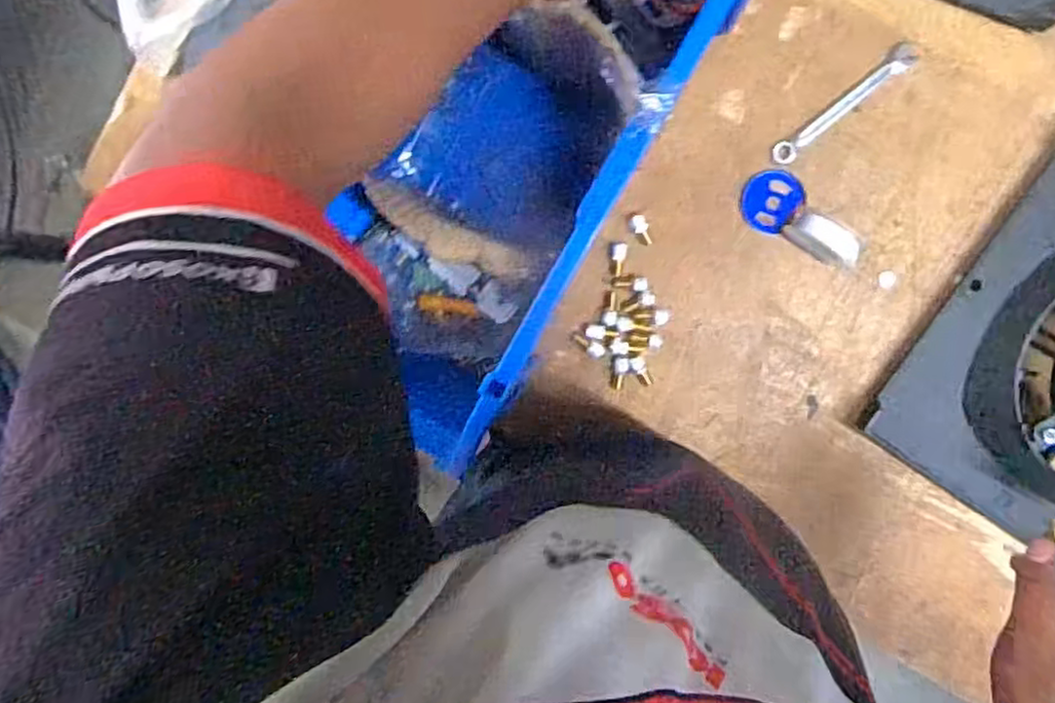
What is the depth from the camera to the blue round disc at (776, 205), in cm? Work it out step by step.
Edges: (739, 201), (805, 201)
Real span across the line of sight ≈ 5.6 cm
Apparent span = 805 - 739 = 66 px
Focal length ≈ 710 px
Distance = focal length * real span / apparent span = 710 * 5.6 / 66 = 60.2 cm
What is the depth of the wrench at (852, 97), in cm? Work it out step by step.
Edges: (772, 163), (915, 46)
Real span across the line of sight ≈ 15.0 cm
Apparent span = sqrt((915 - 772)^2 + (163 - 46)^2) = 185 px
Distance = focal length * real span / apparent span = 710 * 15.0 / 185 = 57.6 cm
